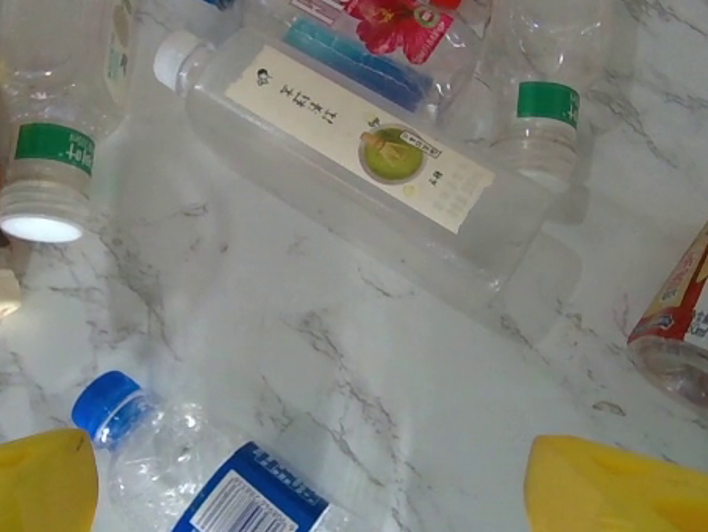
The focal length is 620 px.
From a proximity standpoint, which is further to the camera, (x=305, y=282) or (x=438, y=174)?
(x=305, y=282)

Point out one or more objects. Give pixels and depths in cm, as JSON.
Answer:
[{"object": "blue-labelled bottle", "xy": [230, 512], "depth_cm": 23.1}]

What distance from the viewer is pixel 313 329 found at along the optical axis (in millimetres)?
306

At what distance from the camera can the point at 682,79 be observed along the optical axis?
0.35 metres

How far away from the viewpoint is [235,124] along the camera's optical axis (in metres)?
0.28

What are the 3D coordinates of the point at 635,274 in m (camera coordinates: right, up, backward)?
(0.140, -0.004, -0.318)

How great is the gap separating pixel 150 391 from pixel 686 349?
0.23m

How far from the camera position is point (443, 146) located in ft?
0.89

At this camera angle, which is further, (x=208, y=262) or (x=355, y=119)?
(x=208, y=262)

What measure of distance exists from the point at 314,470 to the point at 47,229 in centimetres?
17.1

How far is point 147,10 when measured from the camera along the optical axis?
1.164 ft

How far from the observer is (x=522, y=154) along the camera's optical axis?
0.30 meters

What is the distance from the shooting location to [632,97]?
345mm

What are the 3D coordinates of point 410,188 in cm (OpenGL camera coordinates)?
(2.4, 3.3, -26.5)

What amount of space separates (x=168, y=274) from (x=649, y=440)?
0.24 metres

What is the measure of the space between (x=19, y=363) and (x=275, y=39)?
20.5 cm

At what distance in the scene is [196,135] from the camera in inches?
13.10

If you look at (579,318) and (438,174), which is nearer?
(438,174)
